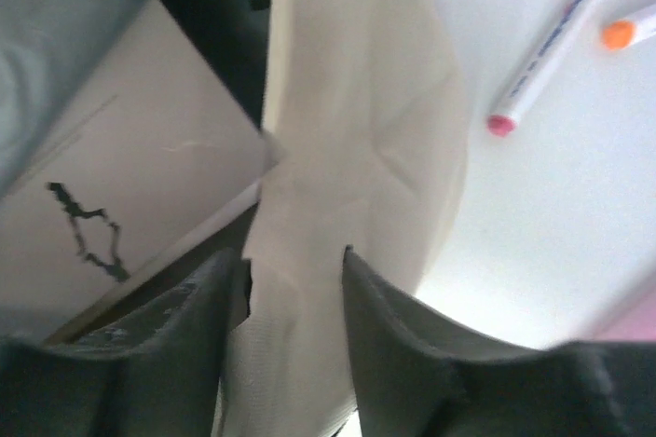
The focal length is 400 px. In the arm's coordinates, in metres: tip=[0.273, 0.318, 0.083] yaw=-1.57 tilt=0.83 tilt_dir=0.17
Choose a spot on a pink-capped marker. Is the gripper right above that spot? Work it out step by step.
Pink-capped marker: pixel (541, 64)
Spot straight below the gripper: (290, 256)
Error right in the picture: about 0.112 m
Error up in the picture: about 0.086 m
Picture right, in the arm's axes = (cos(yaw), sin(yaw)) = (cos(-1.57), sin(-1.57)) = (0.001, -1.000)
Picture up, in the arm's axes = (-sin(yaw), cos(yaw)) = (1.000, 0.001)
Move = error right * picture right + error up * picture up = 0.112 * (0.001, -1.000) + 0.086 * (1.000, 0.001) = (0.086, -0.112) m
Target = tip + move = (0.273, 0.318) + (0.086, -0.112) = (0.359, 0.206) m
Length of the move = sqrt(0.086^2 + (-0.112)^2) = 0.141 m
Lined up (within 0.02 m)? 0.141 >= 0.02, so no
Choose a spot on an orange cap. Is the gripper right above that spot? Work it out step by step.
Orange cap: pixel (618, 34)
Spot straight below the gripper: (290, 256)
Error right in the picture: about 0.144 m
Error up in the picture: about 0.099 m
Picture right, in the arm's axes = (cos(yaw), sin(yaw)) = (cos(-1.57), sin(-1.57)) = (0.001, -1.000)
Picture up, in the arm's axes = (-sin(yaw), cos(yaw)) = (1.000, 0.001)
Move = error right * picture right + error up * picture up = 0.144 * (0.001, -1.000) + 0.099 * (1.000, 0.001) = (0.099, -0.144) m
Target = tip + move = (0.273, 0.318) + (0.099, -0.144) = (0.372, 0.174) m
Length of the move = sqrt(0.099^2 + (-0.144)^2) = 0.175 m
Lined up (within 0.02 m)? 0.175 >= 0.02, so no
